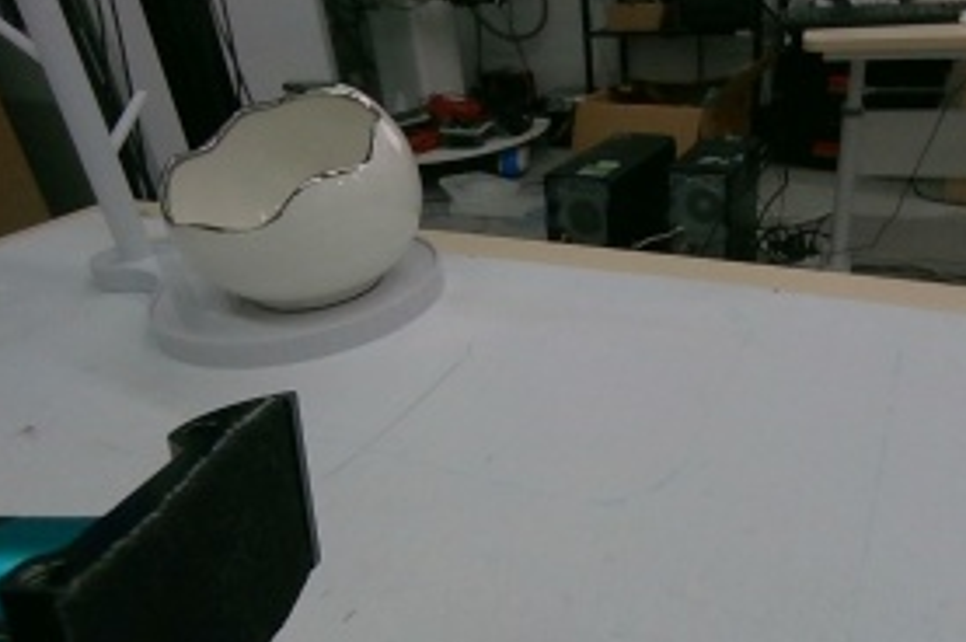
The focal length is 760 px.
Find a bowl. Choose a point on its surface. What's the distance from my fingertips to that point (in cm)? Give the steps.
Where the fingertips would meet: pixel (649, 434), depth ≈ 11.2 cm
Bowl: pixel (326, 218), depth ≈ 36.9 cm
Ahead = object depth − fingertip depth = 36.9 − 11.2 = 25.7 cm
Right of the fingertips ≈ -13.7 cm
Down from the fingertips ≈ -9.0 cm
Total distance = √(ahead² + right² + down²) = √(25.7² + (-13.7)² + (-9.0)²) = 30.5 cm
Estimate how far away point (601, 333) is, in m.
0.393
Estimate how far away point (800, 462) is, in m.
0.292
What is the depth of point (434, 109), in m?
2.959
